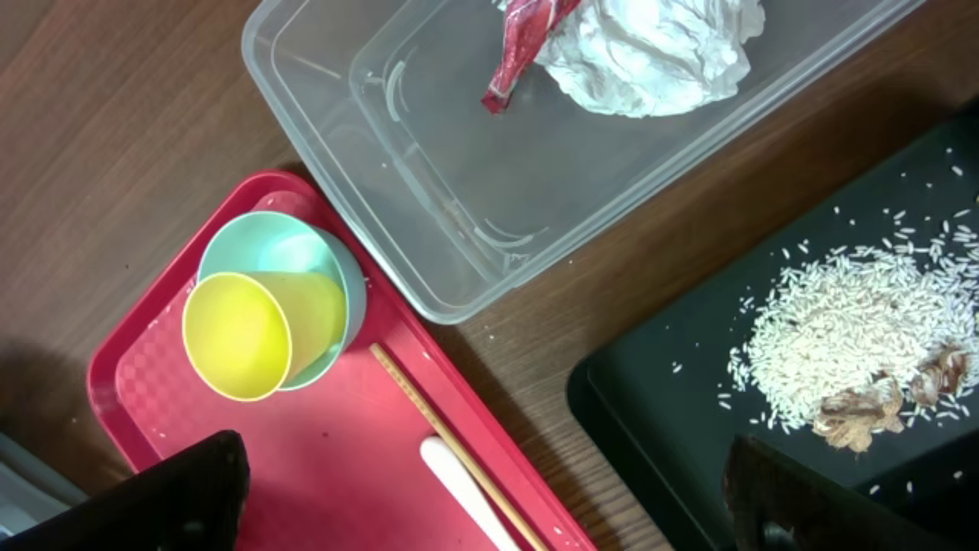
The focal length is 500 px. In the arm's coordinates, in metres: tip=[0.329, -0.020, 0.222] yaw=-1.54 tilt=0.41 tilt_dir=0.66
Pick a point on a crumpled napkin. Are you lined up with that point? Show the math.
Crumpled napkin: at (650, 45)
Where the gripper would land: (578, 294)
Offset right in the image ≈ 0.038 m
Offset up in the image ≈ 0.141 m
Image right, in the arm's axes = (cos(yaw), sin(yaw)) = (cos(-1.54), sin(-1.54)) = (0.031, -1.000)
Image up, in the arm's axes = (-sin(yaw), cos(yaw)) = (1.000, 0.031)
Move = offset right × image right + offset up × image up = 0.038 × (0.031, -1.000) + 0.141 × (1.000, 0.031) = (0.142, -0.034) m
New position = tip + move = (0.329, -0.020) + (0.142, -0.034) = (0.471, -0.054) m
Distance to move = √(0.142² + (-0.034)²) = 0.146 m
Lined up (within 0.02 m)? 0.146 ≥ 0.02, so no
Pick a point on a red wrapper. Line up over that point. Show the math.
Red wrapper: at (520, 45)
Where the gripper would land: (578, 294)
Offset right in the image ≈ -0.033 m
Offset up in the image ≈ 0.148 m
Image right, in the arm's axes = (cos(yaw), sin(yaw)) = (cos(-1.54), sin(-1.54)) = (0.031, -1.000)
Image up, in the arm's axes = (-sin(yaw), cos(yaw)) = (1.000, 0.031)
Move = offset right × image right + offset up × image up = -0.033 × (0.031, -1.000) + 0.148 × (1.000, 0.031) = (0.147, 0.038) m
New position = tip + move = (0.329, -0.020) + (0.147, 0.038) = (0.476, 0.018) m
Distance to move = √(0.147² + 0.038²) = 0.152 m
Lined up to begin with (within 0.02 m)? 0.152 ≥ 0.02, so no
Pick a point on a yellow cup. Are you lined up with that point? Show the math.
Yellow cup: at (251, 331)
Where the gripper would land: (578, 294)
Offset right in the image ≈ -0.196 m
Offset up in the image ≈ -0.021 m
Image right, in the arm's axes = (cos(yaw), sin(yaw)) = (cos(-1.54), sin(-1.54)) = (0.031, -1.000)
Image up, in the arm's axes = (-sin(yaw), cos(yaw)) = (1.000, 0.031)
Move = offset right × image right + offset up × image up = -0.196 × (0.031, -1.000) + (-0.021) × (1.000, 0.031) = (-0.027, 0.195) m
New position = tip + move = (0.329, -0.020) + (-0.027, 0.195) = (0.302, 0.175) m
Distance to move = √((-0.027)² + 0.195²) = 0.197 m
Lined up (within 0.02 m)? 0.197 ≥ 0.02, so no
